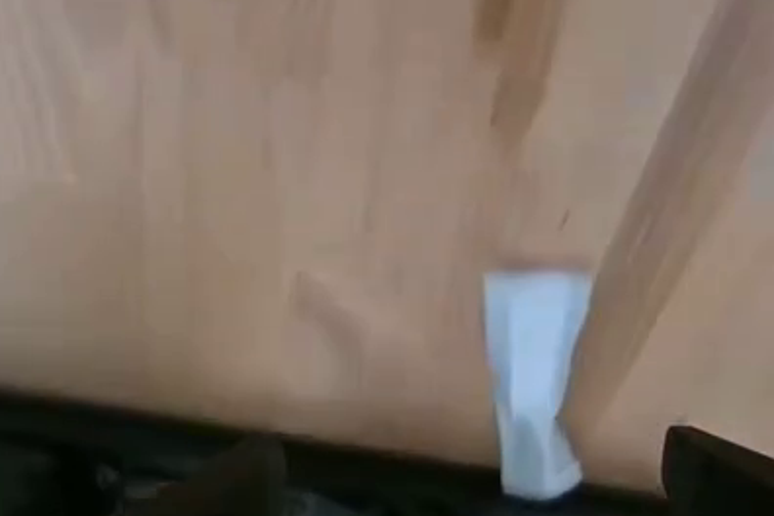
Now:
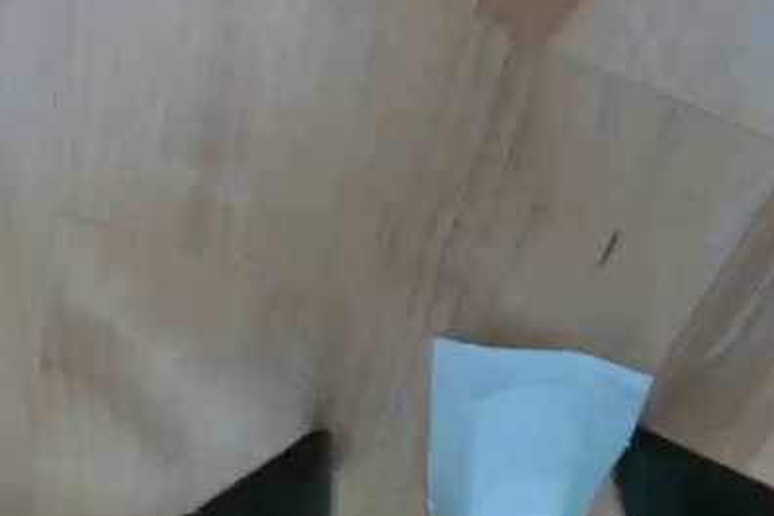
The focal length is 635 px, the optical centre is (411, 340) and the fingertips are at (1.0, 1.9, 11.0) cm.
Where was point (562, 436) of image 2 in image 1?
[554, 311]
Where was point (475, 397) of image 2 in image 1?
[508, 295]
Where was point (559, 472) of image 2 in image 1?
[553, 335]
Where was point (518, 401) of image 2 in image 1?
[529, 300]
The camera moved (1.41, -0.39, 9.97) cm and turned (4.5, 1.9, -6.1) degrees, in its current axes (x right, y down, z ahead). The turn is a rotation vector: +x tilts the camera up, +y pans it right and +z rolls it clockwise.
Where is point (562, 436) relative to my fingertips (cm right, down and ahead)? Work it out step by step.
Match in image 1: (554, 311)
Lens distortion: small
With the camera's turn undone = (554, 311) rotated by (-4.5, -1.9, 6.1) degrees = (532, 375)
Parallax in y = 375 - 436 = -61 px
Pixels from centre = 375 - 340 = 35 px
Depth = (focal length × move down - pixels from centre × move ahead) / parallax = (635 × (-0.39) - 35 × 9.97) / (-61) = (-247.65 - 348.95) / (-61) = -596.6 / (-61) = 9.8 cm
Right of the camera = (x - centre x) × depth / focal length = (562 - 411) × 9.8 / 635 = 2.3 cm
Down from the camera = (y - centre y) × depth / focal length = (436 - 340) × 9.8 / 635 = 1.5 cm
Offset = (right, down, depth) - fingertips = (2.3, 1.5, 9.8) - (1.0, 1.9, 11.0) = (1.3, -0.4, -1.2) cm
If I closed now, would that point be between the fingertips? yes
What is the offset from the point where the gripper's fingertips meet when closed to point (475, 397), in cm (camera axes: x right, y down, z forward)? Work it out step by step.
Match in image 1: (508, 295)
Lens distortion: small
With the camera's turn undone = (508, 295) rotated by (-4.5, -1.9, 6.1) degrees = (488, 354)
Parallax in y = 354 - 397 = -43 px
Pixels from centre = 354 - 340 = 14 px
Depth = (focal length × move down - pixels from centre × move ahead) / parallax = (635 × (-0.39) - 14 × 9.97) / (-43) = (-247.65 - 139.58) / (-43) = -387.23 / (-43) = 9.0 cm
Right of the camera = (x - centre x) × depth / focal length = (475 - 411) × 9.0 / 635 = 0.9 cm
Down from the camera = (y - centre y) × depth / focal length = (397 - 340) × 9.0 / 635 = 0.8 cm
Offset = (right, down, depth) - fingertips = (0.9, 0.8, 9.0) - (1.0, 1.9, 11.0) = (-0.1, -1.1, -2.0) cm
If I closed now, would that point be between the fingertips? maybe
